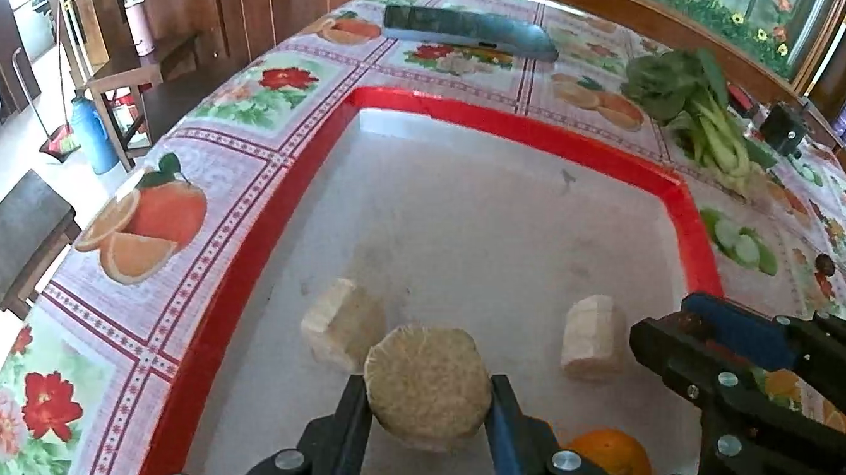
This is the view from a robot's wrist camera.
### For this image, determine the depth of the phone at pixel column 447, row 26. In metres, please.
Approx. 0.299m.

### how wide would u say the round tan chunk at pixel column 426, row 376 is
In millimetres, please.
Approx. 33mm.

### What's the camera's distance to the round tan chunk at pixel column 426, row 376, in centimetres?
Approx. 10.1cm.

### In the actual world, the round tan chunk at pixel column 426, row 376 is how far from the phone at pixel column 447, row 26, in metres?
Approx. 0.330m.

